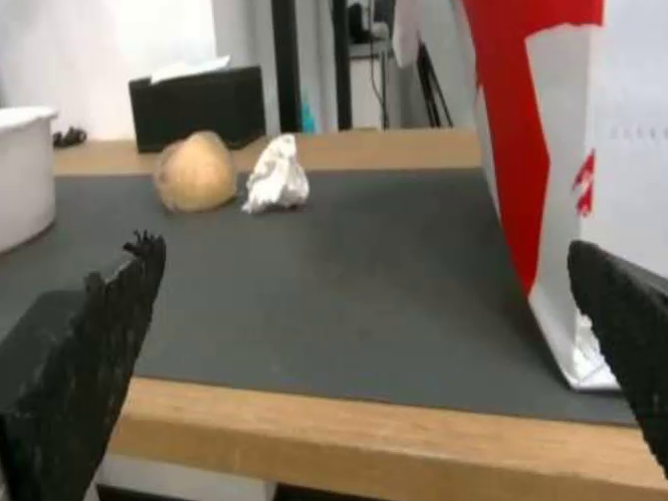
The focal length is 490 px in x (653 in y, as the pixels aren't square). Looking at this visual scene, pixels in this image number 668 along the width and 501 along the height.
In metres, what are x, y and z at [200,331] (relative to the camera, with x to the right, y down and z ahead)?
(-0.087, 0.039, 0.316)

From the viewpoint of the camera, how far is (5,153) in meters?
0.453

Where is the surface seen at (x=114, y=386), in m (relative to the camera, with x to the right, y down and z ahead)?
(-0.045, 0.021, 0.099)

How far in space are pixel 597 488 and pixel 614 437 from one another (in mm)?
27

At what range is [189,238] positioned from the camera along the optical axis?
0.465 m

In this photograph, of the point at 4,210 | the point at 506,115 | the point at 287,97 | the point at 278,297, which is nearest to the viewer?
the point at 506,115

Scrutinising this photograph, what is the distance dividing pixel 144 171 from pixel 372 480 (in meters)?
0.638

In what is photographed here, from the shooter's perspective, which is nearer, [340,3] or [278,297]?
[278,297]

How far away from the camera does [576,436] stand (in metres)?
0.213

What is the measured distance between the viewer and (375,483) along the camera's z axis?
0.218 meters

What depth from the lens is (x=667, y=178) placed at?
0.209 meters

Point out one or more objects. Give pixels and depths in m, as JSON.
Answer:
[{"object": "tissue", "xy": [275, 176], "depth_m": 0.508}]

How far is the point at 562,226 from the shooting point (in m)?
0.234

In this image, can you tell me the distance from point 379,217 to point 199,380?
0.248 metres

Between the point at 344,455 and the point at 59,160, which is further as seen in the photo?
the point at 59,160

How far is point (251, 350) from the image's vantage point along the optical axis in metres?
0.293

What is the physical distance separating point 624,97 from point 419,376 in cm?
13.7

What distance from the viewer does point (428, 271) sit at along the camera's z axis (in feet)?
1.200
